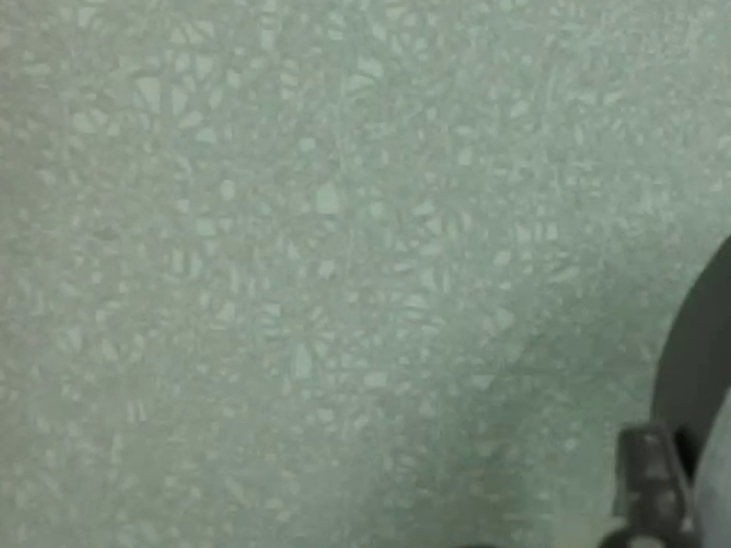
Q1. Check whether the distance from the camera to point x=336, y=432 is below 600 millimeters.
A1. Yes.

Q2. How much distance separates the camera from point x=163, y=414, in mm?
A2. 291 millimeters.

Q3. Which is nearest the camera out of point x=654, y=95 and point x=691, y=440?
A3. Point x=691, y=440.

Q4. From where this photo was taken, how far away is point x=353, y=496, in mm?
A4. 294 millimeters.

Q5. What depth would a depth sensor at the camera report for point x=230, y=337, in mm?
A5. 283 millimeters.

